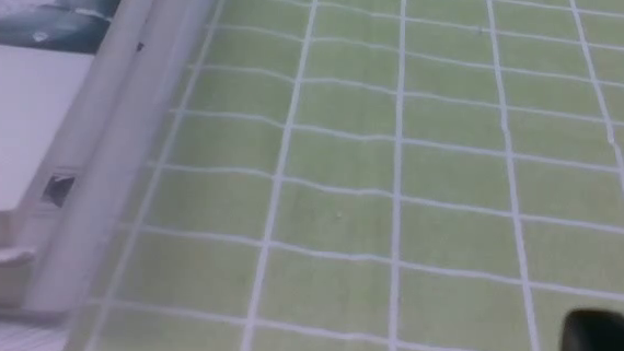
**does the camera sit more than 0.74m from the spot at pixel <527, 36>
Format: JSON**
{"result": false}

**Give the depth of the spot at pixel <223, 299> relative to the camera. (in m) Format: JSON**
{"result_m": 0.318}

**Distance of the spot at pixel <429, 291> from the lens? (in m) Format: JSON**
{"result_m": 0.328}

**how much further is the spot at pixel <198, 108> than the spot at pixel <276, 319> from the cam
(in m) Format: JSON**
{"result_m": 0.090}

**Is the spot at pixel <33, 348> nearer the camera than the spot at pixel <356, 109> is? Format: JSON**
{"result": true}

